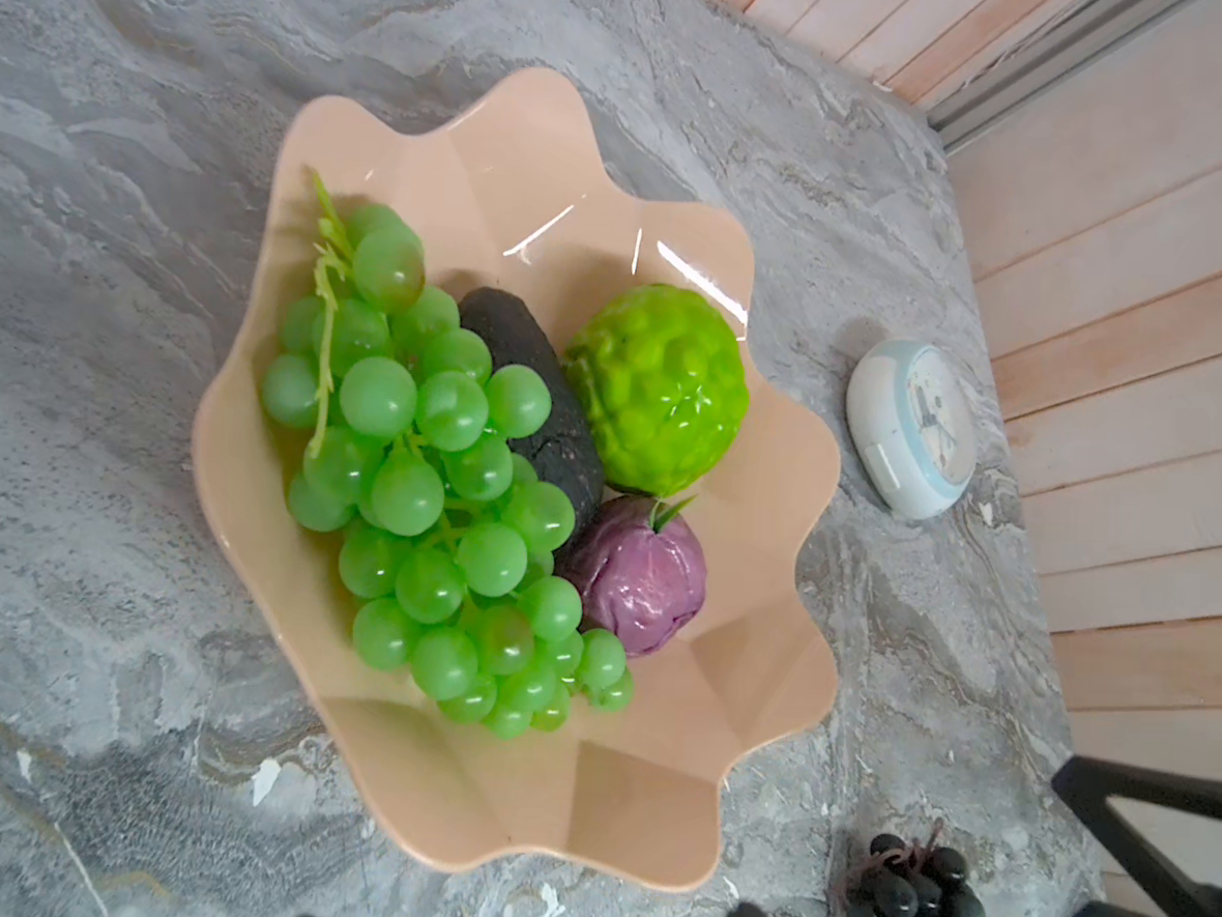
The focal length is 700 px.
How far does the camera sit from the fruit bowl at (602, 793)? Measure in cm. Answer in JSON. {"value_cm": 23.0}
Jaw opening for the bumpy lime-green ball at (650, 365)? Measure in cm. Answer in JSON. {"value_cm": 5.7}
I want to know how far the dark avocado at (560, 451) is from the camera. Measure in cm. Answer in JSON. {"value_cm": 21.4}
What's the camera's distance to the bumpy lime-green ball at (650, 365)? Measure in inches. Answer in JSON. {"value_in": 8.7}
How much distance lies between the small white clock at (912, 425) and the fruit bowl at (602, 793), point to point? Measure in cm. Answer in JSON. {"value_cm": 30.1}
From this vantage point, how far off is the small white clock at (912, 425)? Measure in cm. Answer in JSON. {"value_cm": 40.5}
